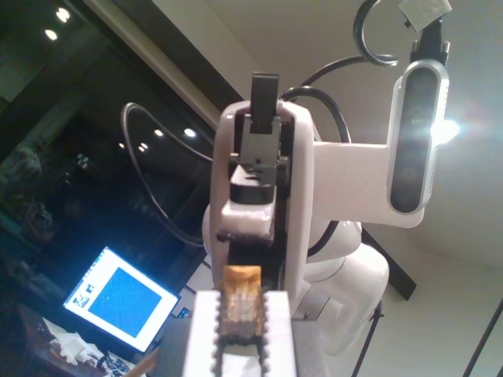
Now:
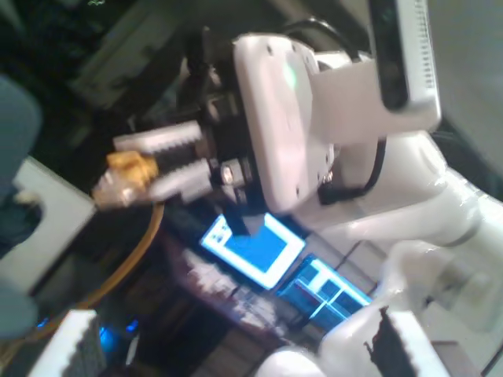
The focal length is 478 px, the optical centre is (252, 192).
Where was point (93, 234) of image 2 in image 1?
out of view
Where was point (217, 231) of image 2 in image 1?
[80, 295]
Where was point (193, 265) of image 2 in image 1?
[53, 336]
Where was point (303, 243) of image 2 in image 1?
[176, 298]
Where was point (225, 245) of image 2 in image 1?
[90, 309]
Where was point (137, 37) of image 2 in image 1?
out of view
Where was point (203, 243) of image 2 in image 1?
[65, 309]
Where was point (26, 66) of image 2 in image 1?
out of view
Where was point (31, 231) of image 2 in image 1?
out of view
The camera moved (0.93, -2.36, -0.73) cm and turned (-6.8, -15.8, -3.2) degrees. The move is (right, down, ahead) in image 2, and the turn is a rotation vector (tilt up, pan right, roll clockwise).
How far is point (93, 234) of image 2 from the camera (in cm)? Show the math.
Same point in image 1: out of view, so can't triangulate
Depth ≈ 231.0 cm
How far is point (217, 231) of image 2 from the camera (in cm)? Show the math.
Same point in image 1: (80, 295)
Lens distortion: small
Without the rotation = (80, 295) rotated by (6.8, 15.8, 3.2) degrees = (217, 227)
Shift in y = 227 − 231 = -4 px, too small to triangulate
Depth ≈ 224.4 cm
